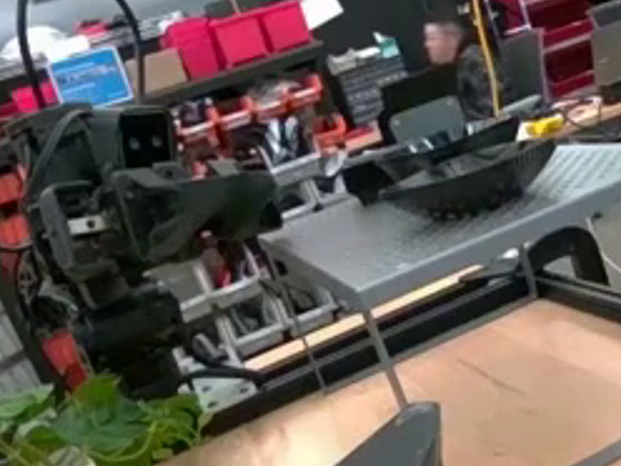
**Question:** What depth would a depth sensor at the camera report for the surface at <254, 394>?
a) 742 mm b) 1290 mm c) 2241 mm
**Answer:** a) 742 mm

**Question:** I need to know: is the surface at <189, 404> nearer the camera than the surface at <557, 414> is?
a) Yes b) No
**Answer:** b) No

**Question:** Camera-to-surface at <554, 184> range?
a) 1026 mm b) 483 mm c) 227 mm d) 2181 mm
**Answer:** b) 483 mm

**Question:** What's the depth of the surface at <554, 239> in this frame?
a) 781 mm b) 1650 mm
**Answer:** a) 781 mm

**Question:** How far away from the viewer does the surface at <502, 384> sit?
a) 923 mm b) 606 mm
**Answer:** b) 606 mm

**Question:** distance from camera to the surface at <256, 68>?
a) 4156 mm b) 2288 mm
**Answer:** b) 2288 mm

